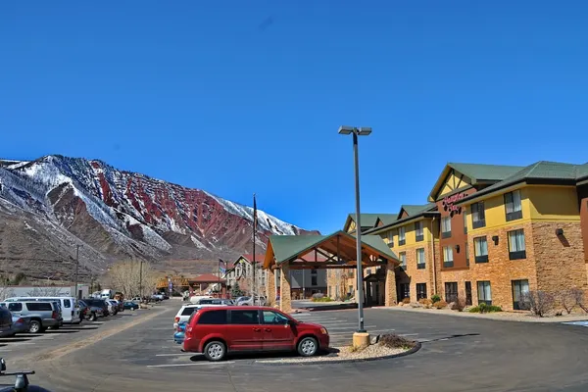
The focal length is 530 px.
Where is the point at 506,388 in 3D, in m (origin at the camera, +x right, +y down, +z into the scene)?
(4.43, 4.02, 11.12)

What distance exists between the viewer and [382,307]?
50.3 m

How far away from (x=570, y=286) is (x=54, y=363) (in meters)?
29.8

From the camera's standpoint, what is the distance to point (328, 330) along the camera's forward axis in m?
26.8

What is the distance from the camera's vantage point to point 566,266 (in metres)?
33.8

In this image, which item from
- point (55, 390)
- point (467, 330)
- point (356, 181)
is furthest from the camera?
point (467, 330)

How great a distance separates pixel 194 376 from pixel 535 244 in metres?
27.1

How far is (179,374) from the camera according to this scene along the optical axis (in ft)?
44.9

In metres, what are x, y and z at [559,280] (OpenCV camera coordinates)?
(16.60, 5.31, 33.38)

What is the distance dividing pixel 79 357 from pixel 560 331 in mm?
18427

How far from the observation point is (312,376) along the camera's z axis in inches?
516

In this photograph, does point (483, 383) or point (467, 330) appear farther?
point (467, 330)

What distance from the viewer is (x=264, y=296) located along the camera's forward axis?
64.8 metres

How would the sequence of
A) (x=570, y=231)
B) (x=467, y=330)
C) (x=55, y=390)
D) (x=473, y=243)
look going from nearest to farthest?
(x=55, y=390) → (x=467, y=330) → (x=570, y=231) → (x=473, y=243)

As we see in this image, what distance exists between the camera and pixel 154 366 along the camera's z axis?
50.7 ft

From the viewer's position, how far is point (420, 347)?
1825 centimetres

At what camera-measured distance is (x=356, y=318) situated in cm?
3716

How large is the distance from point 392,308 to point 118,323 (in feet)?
77.1

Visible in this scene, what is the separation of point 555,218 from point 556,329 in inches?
536

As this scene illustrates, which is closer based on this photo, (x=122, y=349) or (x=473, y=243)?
(x=122, y=349)

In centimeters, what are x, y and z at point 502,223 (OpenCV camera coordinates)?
(1458, 196, 3731)

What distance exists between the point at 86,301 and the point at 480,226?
3261 centimetres
